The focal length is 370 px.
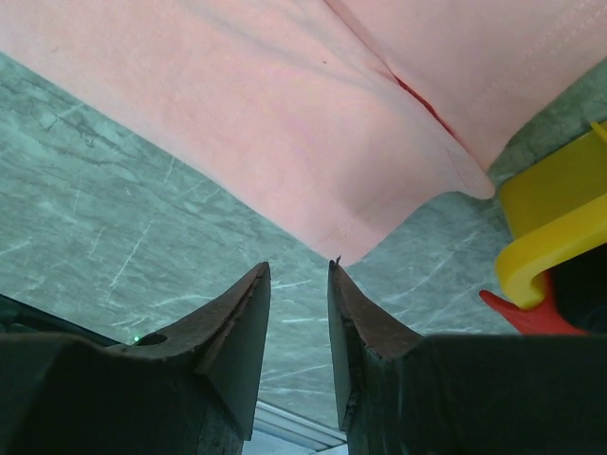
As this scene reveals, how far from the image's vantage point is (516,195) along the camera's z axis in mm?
179

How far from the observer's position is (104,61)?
16.3cm

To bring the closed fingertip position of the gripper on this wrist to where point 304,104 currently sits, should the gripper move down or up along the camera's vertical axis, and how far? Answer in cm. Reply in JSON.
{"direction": "up", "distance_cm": 7.4}

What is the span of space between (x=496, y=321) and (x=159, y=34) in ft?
0.925

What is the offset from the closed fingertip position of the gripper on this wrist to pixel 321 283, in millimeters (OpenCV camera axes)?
(12, 22, 111)

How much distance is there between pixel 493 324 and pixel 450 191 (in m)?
0.140

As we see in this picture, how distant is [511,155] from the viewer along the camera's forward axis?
18.2 cm

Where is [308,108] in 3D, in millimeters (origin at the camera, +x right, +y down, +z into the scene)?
(-1, -54, 172)

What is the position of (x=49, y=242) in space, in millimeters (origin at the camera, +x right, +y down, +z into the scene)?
(-176, 11, 248)

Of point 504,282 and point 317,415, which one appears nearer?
point 504,282

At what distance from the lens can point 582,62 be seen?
0.150 m

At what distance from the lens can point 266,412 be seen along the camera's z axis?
428mm

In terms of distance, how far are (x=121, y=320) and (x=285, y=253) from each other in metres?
0.171

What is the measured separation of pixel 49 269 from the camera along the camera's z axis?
269 mm

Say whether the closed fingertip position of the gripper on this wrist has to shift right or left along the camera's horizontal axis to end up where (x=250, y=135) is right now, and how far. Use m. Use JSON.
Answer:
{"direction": "left", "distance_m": 0.024}

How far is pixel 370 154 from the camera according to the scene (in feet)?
0.611

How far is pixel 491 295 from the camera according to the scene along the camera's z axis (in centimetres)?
18.4

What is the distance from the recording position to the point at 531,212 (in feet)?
0.543

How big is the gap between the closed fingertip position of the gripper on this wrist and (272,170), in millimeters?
68

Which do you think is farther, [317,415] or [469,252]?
[317,415]

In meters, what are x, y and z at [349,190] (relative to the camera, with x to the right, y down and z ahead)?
(0.021, -0.019, 0.202)

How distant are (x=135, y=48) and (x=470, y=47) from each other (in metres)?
0.141

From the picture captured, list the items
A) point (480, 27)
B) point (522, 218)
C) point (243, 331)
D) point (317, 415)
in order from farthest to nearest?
1. point (317, 415)
2. point (522, 218)
3. point (480, 27)
4. point (243, 331)

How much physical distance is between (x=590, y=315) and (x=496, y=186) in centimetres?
7.5

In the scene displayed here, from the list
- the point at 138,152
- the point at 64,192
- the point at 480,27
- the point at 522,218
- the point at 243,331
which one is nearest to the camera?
the point at 243,331

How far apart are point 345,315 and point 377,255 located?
14.7 cm
